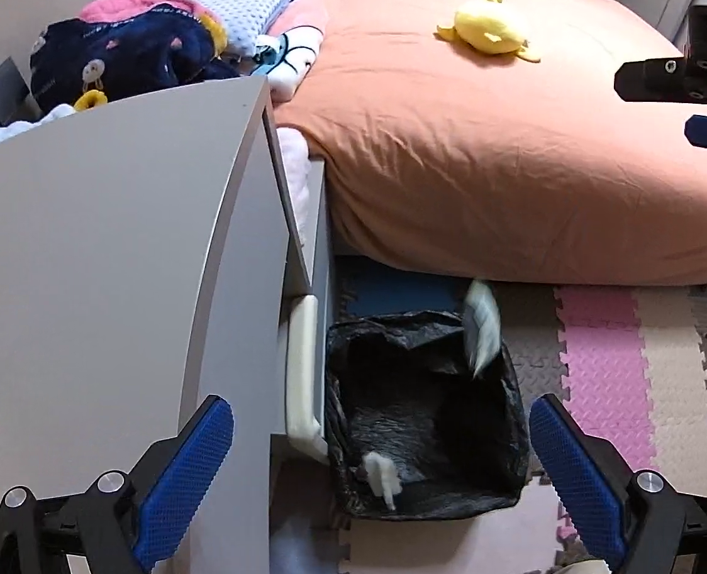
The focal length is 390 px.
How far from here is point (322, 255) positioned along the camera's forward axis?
686 millimetres

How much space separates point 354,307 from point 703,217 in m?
0.962

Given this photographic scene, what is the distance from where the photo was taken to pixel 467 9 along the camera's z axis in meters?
0.761

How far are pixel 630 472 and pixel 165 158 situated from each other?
0.854 ft

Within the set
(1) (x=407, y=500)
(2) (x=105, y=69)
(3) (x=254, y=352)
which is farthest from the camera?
(1) (x=407, y=500)

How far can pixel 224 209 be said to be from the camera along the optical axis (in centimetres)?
19.3

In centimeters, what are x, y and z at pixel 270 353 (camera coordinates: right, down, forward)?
(-6.8, 5.4, 31.1)

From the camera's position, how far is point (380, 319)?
0.731 meters

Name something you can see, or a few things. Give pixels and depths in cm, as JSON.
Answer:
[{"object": "grey desk", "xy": [86, 255], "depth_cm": 17.8}, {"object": "bed", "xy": [507, 142], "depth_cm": 65.5}, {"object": "black-lined bin", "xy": [426, 412], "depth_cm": 80.9}]

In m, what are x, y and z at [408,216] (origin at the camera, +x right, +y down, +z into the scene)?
(0.109, -0.141, 0.763)

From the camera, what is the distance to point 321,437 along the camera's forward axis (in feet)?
1.946

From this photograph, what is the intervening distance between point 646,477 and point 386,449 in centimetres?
77.9

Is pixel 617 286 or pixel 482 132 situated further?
pixel 617 286

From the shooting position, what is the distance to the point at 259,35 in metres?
0.630

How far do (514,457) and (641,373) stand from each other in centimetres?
59.7

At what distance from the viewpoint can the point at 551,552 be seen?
2.192 feet

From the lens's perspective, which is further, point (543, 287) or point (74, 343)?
point (543, 287)

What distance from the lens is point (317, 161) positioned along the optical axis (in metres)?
0.659
